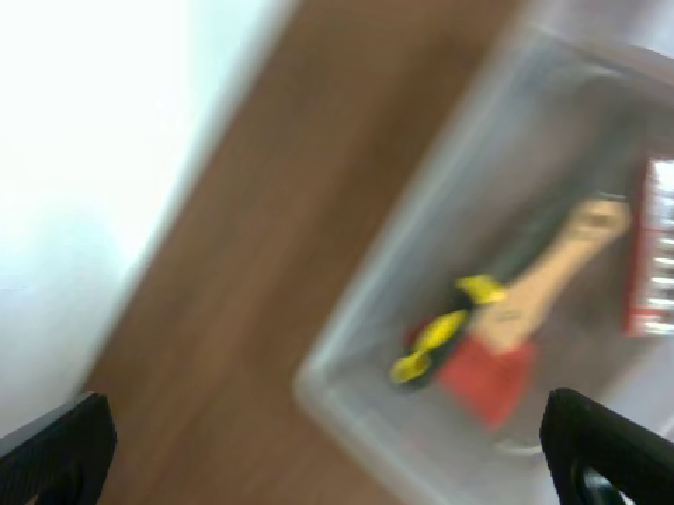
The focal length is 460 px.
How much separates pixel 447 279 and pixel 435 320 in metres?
0.034

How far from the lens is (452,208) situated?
14.36 inches

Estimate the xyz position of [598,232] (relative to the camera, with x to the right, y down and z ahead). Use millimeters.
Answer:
(184, -14, 321)

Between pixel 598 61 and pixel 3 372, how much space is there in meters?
0.592

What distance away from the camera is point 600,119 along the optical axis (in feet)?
1.061

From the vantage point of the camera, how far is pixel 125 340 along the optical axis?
513 mm

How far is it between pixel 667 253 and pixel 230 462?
0.420 meters

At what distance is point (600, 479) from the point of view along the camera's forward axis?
8.1cm

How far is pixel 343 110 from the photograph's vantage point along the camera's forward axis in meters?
0.403

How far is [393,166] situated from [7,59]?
28.2 centimetres

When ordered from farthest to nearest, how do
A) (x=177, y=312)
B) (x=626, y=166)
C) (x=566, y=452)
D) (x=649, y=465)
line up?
(x=177, y=312) → (x=626, y=166) → (x=566, y=452) → (x=649, y=465)

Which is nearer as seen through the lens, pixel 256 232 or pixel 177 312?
pixel 256 232

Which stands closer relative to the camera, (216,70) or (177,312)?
(216,70)

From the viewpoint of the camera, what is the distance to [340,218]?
40.5 cm

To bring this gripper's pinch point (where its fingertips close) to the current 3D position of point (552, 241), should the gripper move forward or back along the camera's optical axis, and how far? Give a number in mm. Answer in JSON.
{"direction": "forward", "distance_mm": 238}

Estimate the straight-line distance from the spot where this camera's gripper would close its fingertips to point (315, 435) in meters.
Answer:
0.350

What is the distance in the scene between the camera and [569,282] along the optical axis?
333 millimetres

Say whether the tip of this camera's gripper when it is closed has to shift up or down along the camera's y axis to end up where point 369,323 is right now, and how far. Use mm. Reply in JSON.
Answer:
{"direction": "down", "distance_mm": 27}

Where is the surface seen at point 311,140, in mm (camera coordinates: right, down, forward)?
(-24, -102, 416)

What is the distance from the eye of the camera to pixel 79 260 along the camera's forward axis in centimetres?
43.8

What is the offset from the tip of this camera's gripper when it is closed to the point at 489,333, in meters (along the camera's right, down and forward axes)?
(0.114, 0.026, 0.241)

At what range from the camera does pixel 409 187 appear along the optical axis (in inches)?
14.94

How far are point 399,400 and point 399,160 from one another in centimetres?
20.2

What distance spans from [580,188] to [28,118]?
39.9cm

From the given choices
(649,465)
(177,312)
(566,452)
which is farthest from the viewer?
(177,312)

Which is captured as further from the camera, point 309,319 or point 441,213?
point 309,319

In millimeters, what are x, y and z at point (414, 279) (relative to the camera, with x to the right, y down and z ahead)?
(64, 23, 378)
